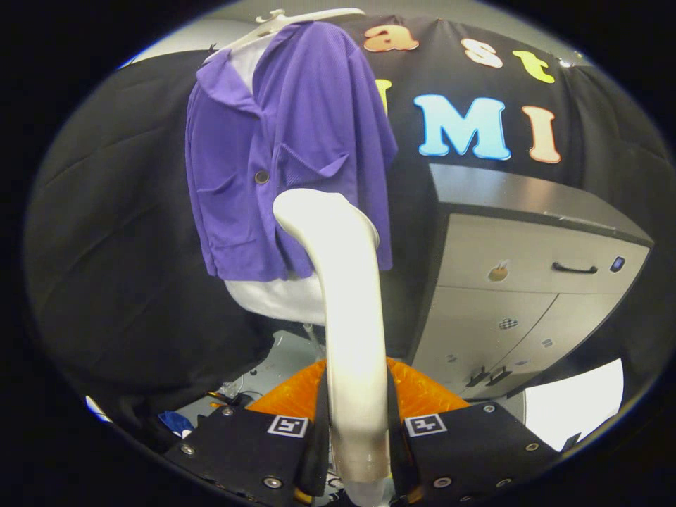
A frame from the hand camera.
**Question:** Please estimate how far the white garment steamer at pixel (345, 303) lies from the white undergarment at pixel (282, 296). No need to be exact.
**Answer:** 34 cm

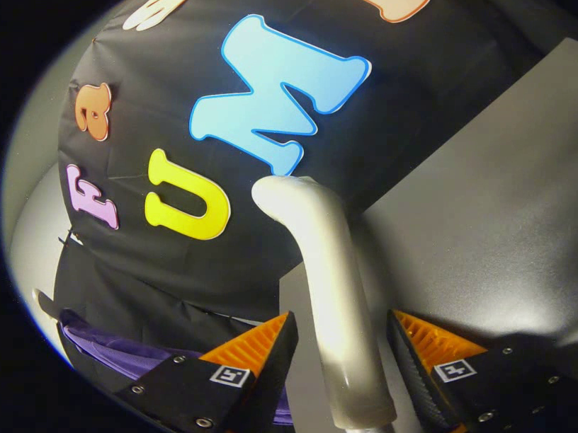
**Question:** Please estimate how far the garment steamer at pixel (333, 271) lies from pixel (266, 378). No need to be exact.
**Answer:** 8 cm

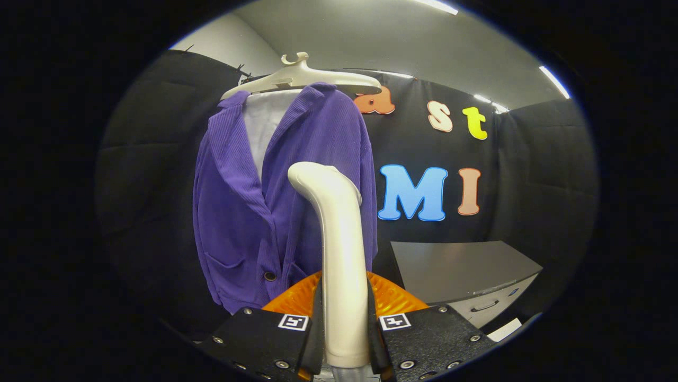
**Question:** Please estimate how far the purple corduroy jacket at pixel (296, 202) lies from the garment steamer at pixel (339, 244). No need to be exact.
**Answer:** 14 cm

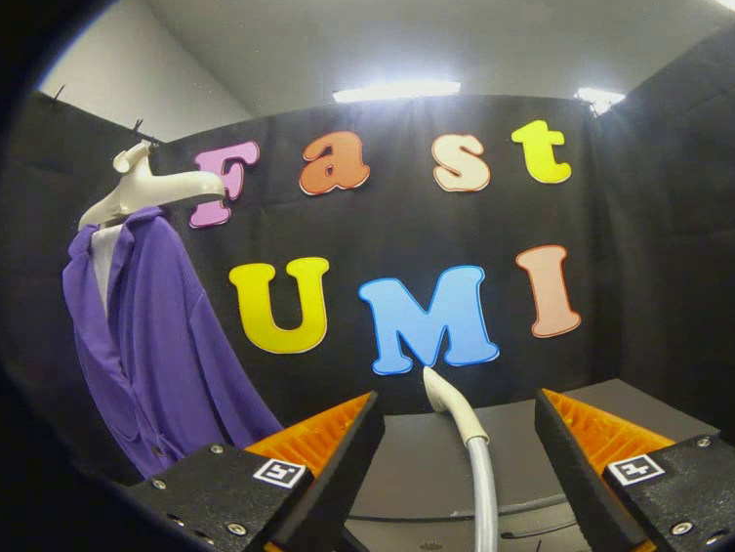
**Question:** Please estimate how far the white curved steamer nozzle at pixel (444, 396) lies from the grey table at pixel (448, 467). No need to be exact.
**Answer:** 15 cm

